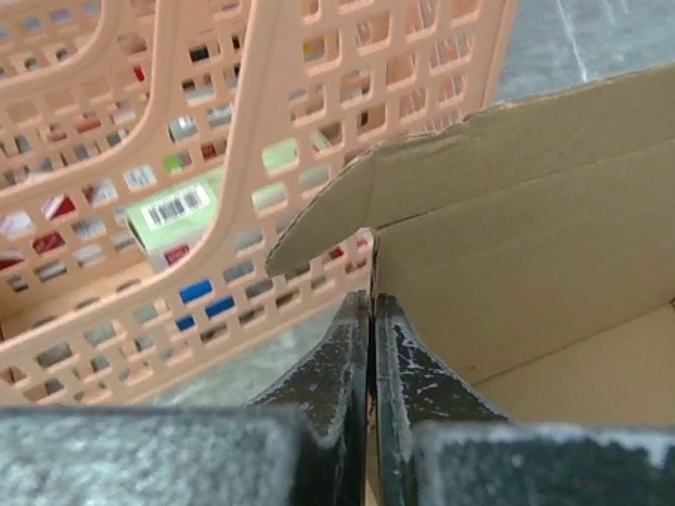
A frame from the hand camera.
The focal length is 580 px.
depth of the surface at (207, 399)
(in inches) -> 12.1
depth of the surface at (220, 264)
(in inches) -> 10.1
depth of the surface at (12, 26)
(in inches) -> 14.7
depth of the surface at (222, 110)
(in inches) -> 12.6
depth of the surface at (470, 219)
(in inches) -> 5.9
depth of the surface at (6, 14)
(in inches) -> 14.4
